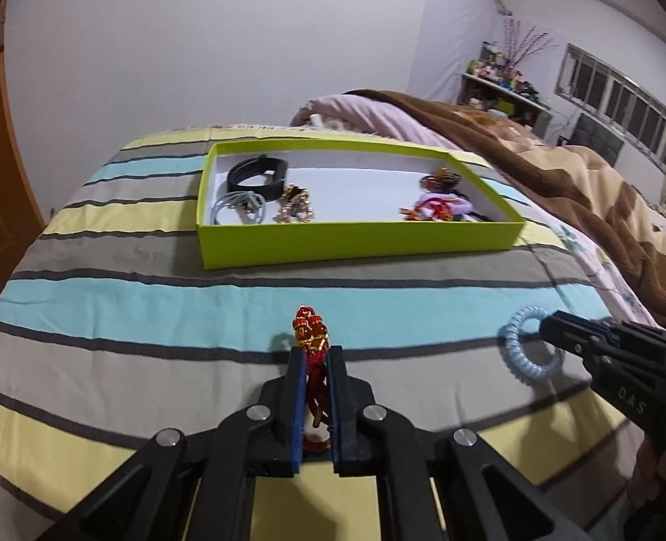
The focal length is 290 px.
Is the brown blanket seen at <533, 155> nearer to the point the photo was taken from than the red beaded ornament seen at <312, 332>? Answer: no
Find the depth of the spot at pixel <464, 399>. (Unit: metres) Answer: approx. 0.14 m
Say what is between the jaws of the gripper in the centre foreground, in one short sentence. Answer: A small red and gold ornament-like item is between the gripper's jaws.
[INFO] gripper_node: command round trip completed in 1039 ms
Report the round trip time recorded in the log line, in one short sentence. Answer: The recorded round trip time is 1039 ms.
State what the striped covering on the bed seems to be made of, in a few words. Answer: Woven fabric
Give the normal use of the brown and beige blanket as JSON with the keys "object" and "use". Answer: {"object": "blanket", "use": "keeping a person warm in bed"}
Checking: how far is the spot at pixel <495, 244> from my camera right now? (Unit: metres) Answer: approx. 0.24 m
